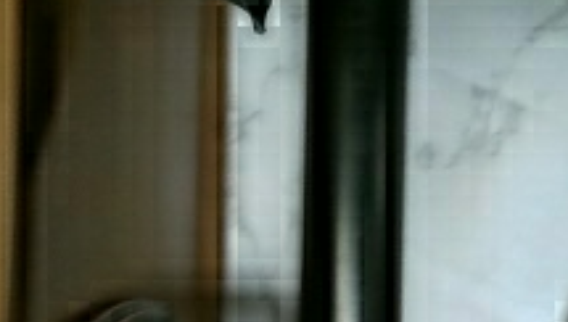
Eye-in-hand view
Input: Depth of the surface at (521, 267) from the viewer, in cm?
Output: 22.6cm
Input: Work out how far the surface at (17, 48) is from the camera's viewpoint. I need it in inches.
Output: 4.9in
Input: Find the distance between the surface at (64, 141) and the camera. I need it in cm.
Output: 14.2cm
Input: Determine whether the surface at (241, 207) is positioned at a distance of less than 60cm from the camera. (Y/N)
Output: Y
